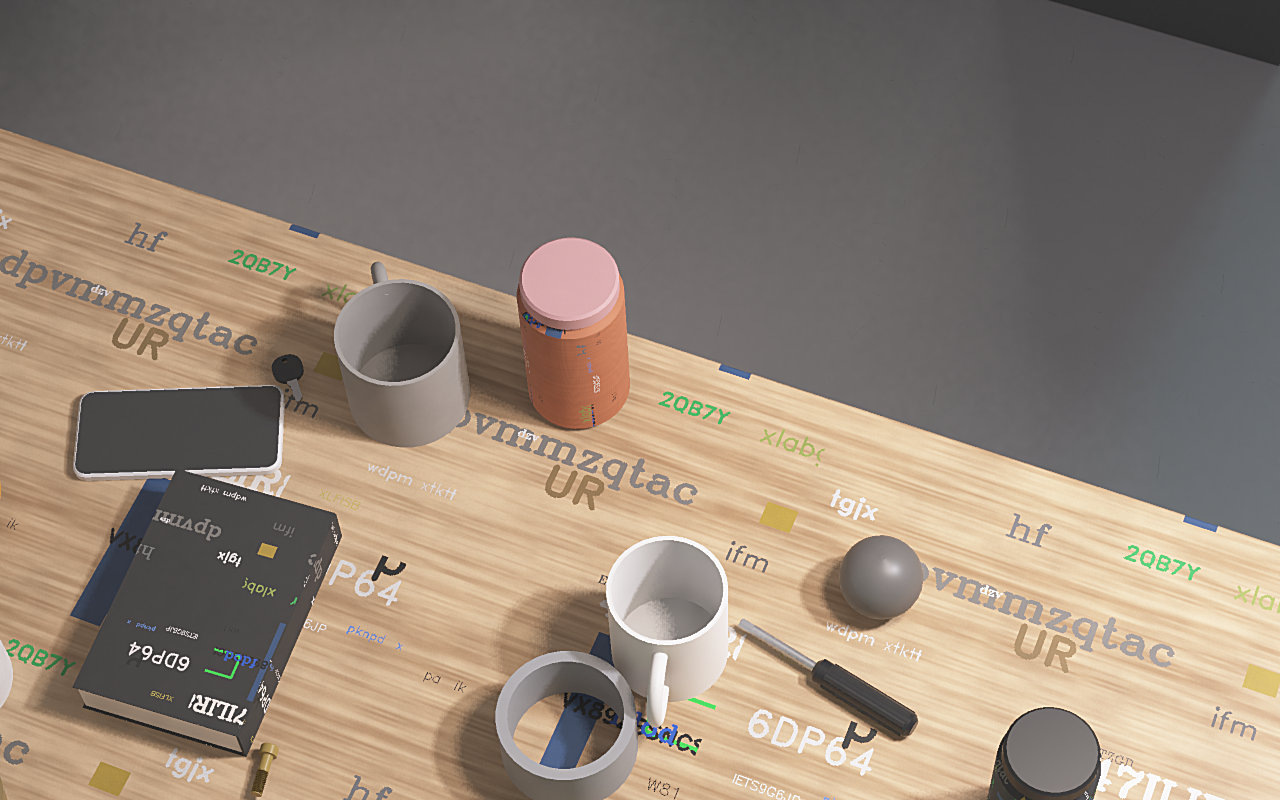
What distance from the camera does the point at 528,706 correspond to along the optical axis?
177.2 centimetres

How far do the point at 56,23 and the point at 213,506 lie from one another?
4.780 feet

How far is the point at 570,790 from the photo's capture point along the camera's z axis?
1712 mm

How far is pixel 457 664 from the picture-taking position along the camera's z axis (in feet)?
5.89

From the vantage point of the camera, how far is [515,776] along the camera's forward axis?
5.677ft

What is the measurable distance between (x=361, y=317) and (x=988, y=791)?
0.54 metres

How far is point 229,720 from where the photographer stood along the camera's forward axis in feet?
5.71

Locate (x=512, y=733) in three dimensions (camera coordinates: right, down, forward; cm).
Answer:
(-8.4, 22.1, 175.9)

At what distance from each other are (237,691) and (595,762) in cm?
24.5

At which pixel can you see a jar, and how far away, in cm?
(574, 333), 177.7 cm

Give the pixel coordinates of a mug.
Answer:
[399,350]

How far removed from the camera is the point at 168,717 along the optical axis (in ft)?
5.75

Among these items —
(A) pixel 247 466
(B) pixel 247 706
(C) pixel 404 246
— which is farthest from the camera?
(C) pixel 404 246

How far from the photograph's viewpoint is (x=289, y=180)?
118.15 inches

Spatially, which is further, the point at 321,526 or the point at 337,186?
the point at 337,186

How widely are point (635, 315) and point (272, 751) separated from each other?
3.967 feet

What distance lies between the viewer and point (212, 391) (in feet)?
6.24

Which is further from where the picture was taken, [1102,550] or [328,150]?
[328,150]

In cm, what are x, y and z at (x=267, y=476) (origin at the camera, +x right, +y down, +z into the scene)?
(-26.3, 5.4, 187.4)
